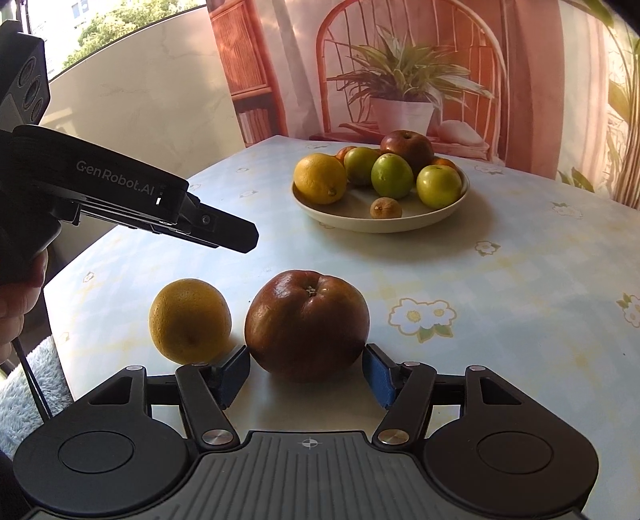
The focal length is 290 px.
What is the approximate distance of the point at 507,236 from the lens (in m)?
0.229

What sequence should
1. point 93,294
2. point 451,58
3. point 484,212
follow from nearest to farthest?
point 484,212
point 93,294
point 451,58

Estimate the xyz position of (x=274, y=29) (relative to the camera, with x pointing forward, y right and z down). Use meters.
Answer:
(0.510, -0.073, -0.579)

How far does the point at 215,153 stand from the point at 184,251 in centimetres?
84.3

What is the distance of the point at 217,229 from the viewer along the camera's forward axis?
0.490 ft

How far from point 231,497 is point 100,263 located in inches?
16.22

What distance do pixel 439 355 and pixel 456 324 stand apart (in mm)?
27

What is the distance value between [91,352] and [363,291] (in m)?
0.243

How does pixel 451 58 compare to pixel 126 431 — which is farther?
pixel 451 58

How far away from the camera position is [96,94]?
2.278 ft

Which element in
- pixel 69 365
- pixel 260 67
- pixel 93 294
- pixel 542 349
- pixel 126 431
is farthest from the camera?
pixel 260 67

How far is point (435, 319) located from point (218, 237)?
143 mm

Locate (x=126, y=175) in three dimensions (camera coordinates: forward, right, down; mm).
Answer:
(91, -66, -38)

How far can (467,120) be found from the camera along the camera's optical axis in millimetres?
430

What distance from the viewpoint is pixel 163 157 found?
93.6 cm

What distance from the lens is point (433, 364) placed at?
15.7 cm

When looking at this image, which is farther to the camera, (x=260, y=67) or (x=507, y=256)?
(x=260, y=67)

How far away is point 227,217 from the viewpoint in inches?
5.94

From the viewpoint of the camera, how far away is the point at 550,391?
119 millimetres

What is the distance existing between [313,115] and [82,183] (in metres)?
0.677

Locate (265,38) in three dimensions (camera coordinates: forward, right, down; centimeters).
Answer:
(53.9, -9.7, -57.7)

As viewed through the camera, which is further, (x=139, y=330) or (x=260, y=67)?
(x=260, y=67)

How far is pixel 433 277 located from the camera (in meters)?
0.211
